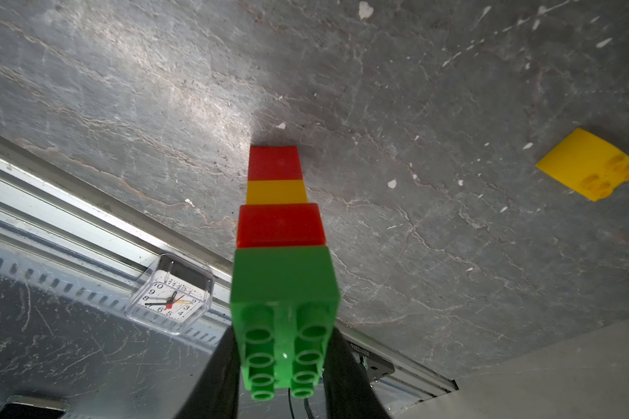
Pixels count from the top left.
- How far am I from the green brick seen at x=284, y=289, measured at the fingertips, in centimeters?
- 3.3 centimeters
